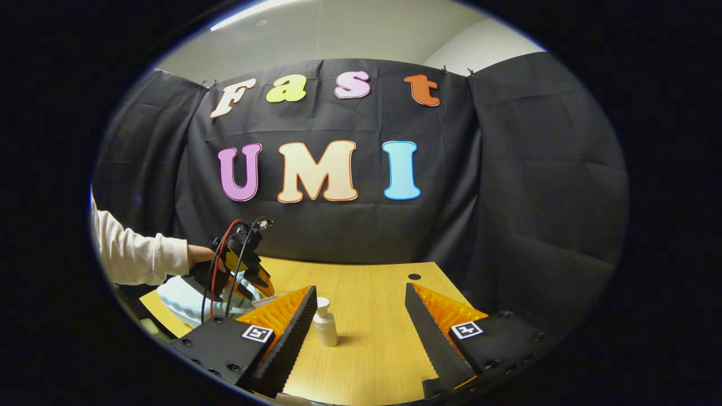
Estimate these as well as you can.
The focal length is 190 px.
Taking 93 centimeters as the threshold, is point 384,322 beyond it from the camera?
Nope
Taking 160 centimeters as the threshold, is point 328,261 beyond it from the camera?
Nope
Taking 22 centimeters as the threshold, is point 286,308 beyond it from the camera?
Nope
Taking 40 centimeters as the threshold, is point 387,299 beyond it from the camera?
Yep
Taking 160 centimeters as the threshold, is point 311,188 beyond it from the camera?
Nope
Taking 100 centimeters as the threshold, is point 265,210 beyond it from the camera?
Nope
